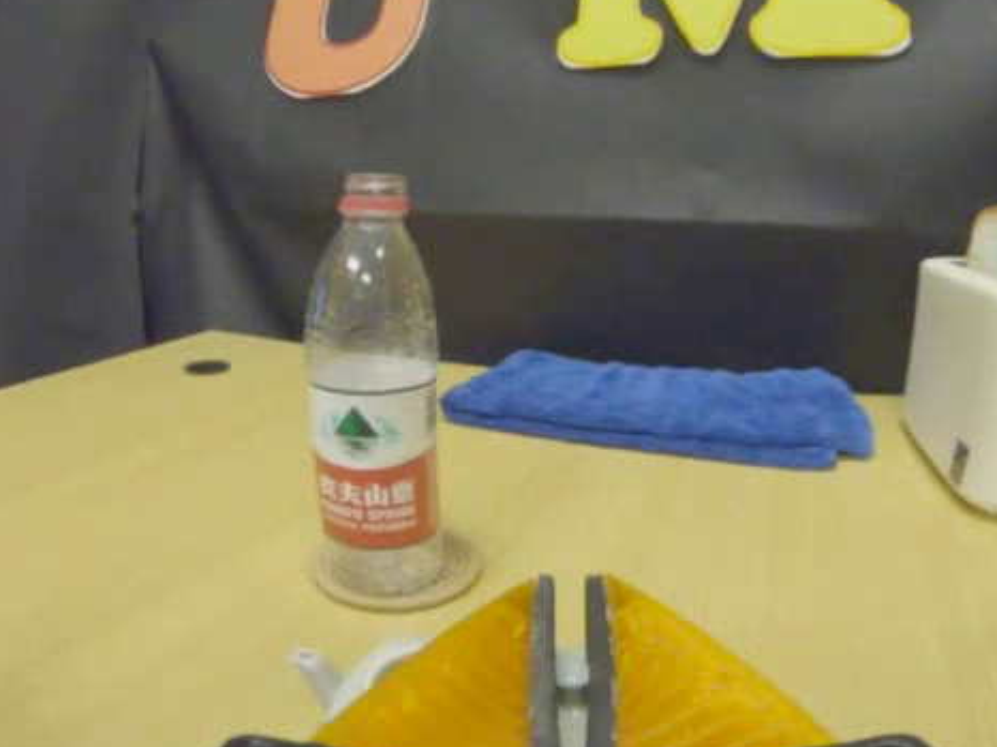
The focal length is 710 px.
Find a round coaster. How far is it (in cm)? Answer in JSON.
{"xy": [454, 578], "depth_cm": 34.7}
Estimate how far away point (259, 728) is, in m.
0.218
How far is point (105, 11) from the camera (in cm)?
83.4
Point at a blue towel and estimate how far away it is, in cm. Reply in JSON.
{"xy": [777, 418], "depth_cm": 57.6}
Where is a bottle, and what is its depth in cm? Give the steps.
Position in the image: (369, 296)
Opposite edges: (309, 394), (435, 386)
Apparent size = √((435 − 309)² + (394 − 386)²) = 126 px
Real size ≈ 5.8 cm
Distance from the camera = focal length × real size / apparent size = 710 × 5.8 / 126 = 32.7 cm
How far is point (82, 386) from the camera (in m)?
0.690
